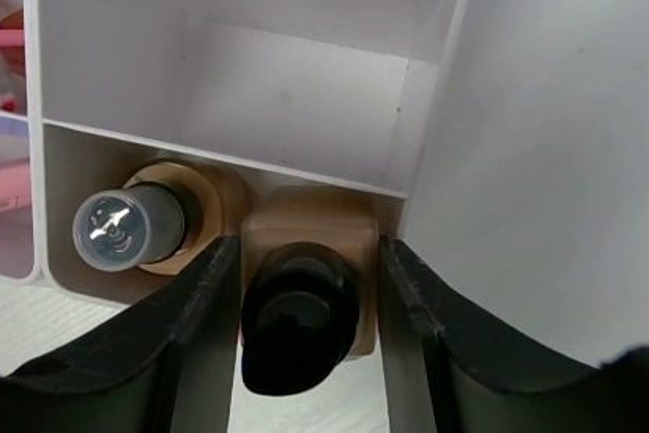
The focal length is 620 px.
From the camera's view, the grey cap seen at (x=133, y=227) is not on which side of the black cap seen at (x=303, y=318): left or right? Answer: right
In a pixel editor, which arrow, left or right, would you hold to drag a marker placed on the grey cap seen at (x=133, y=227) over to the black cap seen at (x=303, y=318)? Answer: right
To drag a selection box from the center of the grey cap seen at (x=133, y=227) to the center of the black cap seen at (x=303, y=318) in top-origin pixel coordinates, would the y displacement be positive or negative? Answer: positive
